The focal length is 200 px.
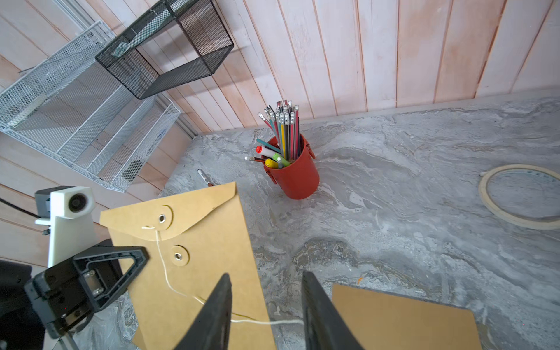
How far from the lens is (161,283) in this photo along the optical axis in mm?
223

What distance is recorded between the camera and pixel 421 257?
30.0 cm

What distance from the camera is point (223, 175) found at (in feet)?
2.09

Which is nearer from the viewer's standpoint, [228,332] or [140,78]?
[228,332]

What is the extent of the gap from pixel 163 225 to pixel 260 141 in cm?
25.3

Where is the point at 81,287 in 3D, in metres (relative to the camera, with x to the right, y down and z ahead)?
(-0.208, 0.119, 0.218)

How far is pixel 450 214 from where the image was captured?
12.31 inches

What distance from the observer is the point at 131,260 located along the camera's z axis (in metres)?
0.22

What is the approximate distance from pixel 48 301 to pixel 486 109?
2.302 ft

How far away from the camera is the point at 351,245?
35.5 cm

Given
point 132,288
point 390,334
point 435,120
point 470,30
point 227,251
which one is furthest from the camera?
point 435,120

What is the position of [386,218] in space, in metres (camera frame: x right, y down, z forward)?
(0.212, 0.077, 0.352)

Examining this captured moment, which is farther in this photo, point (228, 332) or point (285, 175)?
point (285, 175)

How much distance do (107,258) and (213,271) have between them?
0.12 meters

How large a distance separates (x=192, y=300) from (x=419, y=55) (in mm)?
555

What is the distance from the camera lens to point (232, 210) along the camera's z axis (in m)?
0.20

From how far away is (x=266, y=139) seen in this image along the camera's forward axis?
63.0cm
